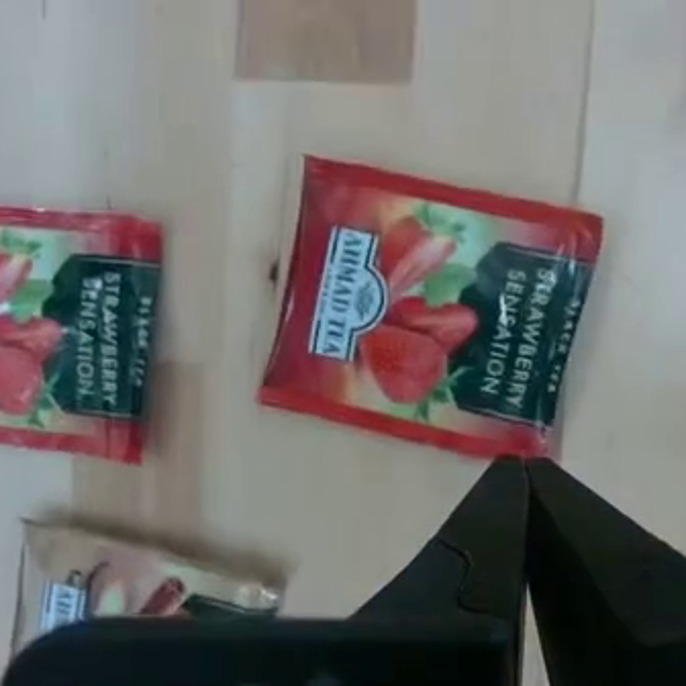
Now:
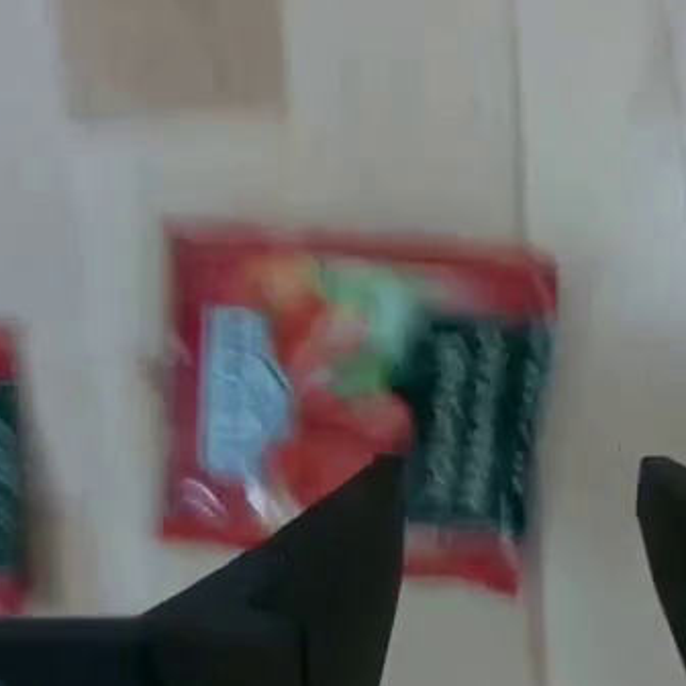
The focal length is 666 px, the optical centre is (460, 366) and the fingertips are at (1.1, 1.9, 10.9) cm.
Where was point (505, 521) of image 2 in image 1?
[539, 417]
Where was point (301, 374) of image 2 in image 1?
[398, 287]
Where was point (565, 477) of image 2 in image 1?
[587, 391]
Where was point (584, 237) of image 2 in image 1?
[622, 208]
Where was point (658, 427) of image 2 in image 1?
[661, 358]
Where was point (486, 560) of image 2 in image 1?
[521, 444]
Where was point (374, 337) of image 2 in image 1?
[458, 265]
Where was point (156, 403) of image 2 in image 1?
[275, 298]
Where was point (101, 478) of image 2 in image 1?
[218, 354]
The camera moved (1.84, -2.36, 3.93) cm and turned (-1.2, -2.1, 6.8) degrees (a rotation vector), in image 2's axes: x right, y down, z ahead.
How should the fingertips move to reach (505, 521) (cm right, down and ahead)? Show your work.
Match in image 1: (539, 417)
Lens distortion: small
With the camera's turn undone = (539, 417) rotated by (1.2, 2.1, -6.8) degrees = (568, 392)
Disparity in y = 392 - 521 = -129 px
Pixels from centre = 392 - 366 = 26 px
Depth = (focal length × move down - pixels from centre × move ahead) / disparity = (666 × (-2.36) - 26 × 3.93) / (-129) = (-1571.76 - 102.18) / (-129) = -1673.94 / (-129) = 13.0 cm
Right of the camera = (x - centre x) × depth / focal length = (505 - 460) × 13.0 / 666 = 0.9 cm
Down from the camera = (y - centre y) × depth / focal length = (521 - 366) × 13.0 / 666 = 3.0 cm
Offset = (right, down, depth) - fingertips = (0.9, 3.0, 13.0) - (1.1, 1.9, 10.9) = (-0.2, 1.1, 2.1) cm
Between the fingers? maybe
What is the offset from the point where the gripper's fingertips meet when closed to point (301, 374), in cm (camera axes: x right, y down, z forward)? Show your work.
Match in image 1: (398, 287)
Lens distortion: small
With the camera's turn undone = (398, 287) rotated by (1.2, 2.1, -6.8) degrees = (413, 280)
Disparity in x = 413 - 301 = 112 px
Pixels from centre = 413 - 460 = -47 px
Depth = (focal length × move right - pixels from centre × move ahead) / disparity = (666 × 1.84 - (-47) × 3.93) / 112 = (1225.44 - (-184.71)) / 112 = 1410.15 / 112 = 12.6 cm
Right of the camera = (x - centre x) × depth / focal length = (301 - 460) × 12.6 / 666 = -3.0 cm
Down from the camera = (y - centre y) × depth / focal length = (374 - 366) × 12.6 / 666 = 0.2 cm
Offset = (right, down, depth) - fingertips = (-3.0, 0.2, 12.6) - (1.1, 1.9, 10.9) = (-4.1, -1.7, 1.7) cm
Between the fingers? no
